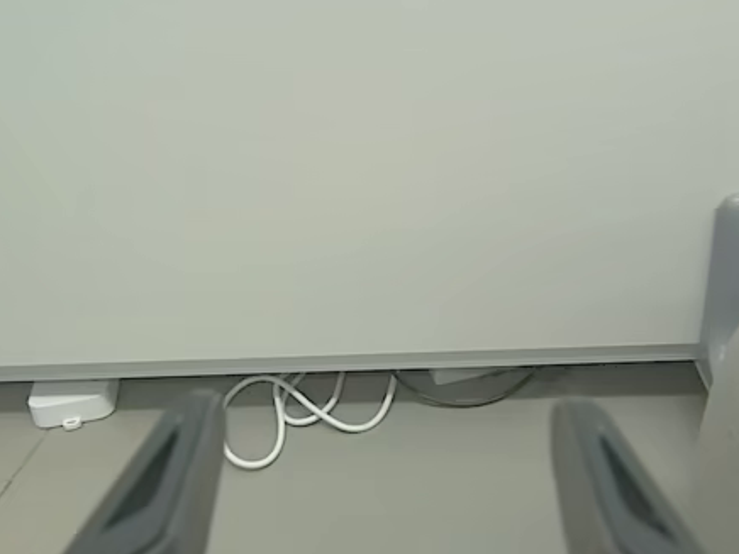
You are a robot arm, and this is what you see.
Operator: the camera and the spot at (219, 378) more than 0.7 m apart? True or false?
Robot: true
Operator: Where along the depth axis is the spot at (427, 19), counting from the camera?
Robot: Roughly 0.701 m.
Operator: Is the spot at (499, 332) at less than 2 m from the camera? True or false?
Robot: true
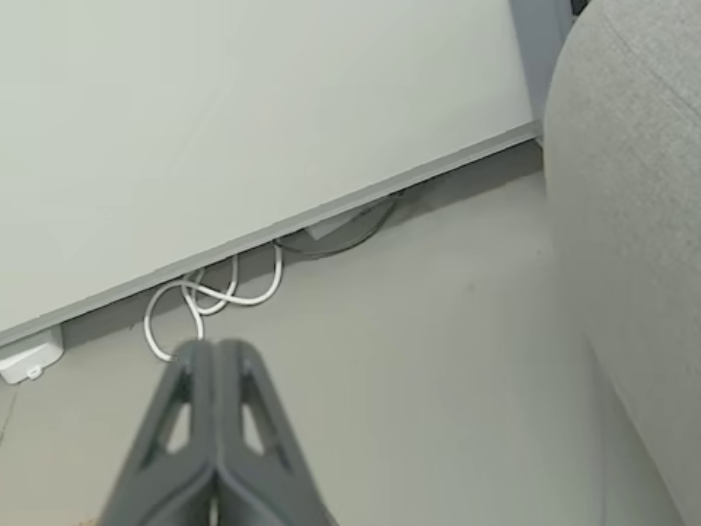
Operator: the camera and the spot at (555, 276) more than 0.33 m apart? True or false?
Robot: true
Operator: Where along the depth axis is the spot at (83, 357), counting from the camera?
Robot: Roughly 0.906 m.
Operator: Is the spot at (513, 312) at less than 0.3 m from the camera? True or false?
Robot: false
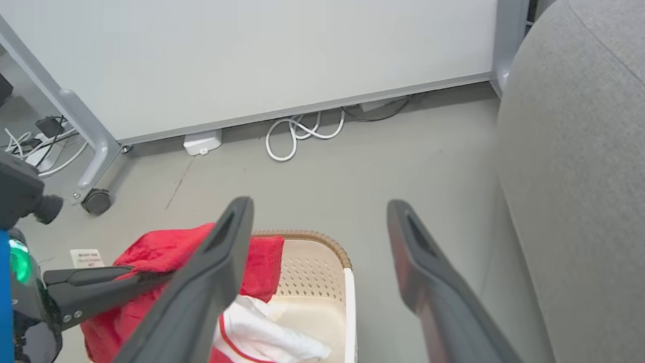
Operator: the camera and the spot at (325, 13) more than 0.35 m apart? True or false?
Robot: true
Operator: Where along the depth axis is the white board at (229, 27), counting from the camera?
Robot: Roughly 0.657 m.
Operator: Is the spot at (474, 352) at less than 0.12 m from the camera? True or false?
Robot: true
